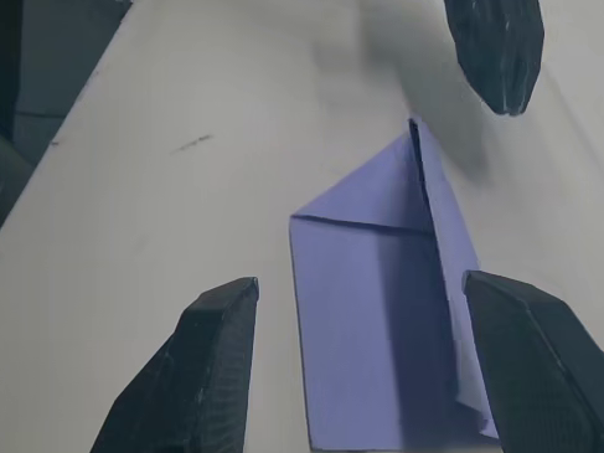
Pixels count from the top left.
Question: how far away is the spot at pixel (20, 206) from the camera in this shot
I need it in centimeters. Round it. Write numbers in words.
Answer: Thirteen centimetres.

Question: Checking: how far is the spot at pixel (511, 194) from my camera right now? I need it in centimeters. Round it. Write numbers in words.
Answer: Twenty centimetres.

Question: What is the Euclidean distance between the spot at pixel (20, 206) and the spot at pixel (511, 194)? I need it in centimeters. Round it. Write numbers in words.
Answer: Eighteen centimetres.

Question: For the log: distance between the spot at pixel (75, 333) and the spot at pixel (426, 394)? I need it in centimeters. Round it. Write numbers in words.
Answer: Nine centimetres.

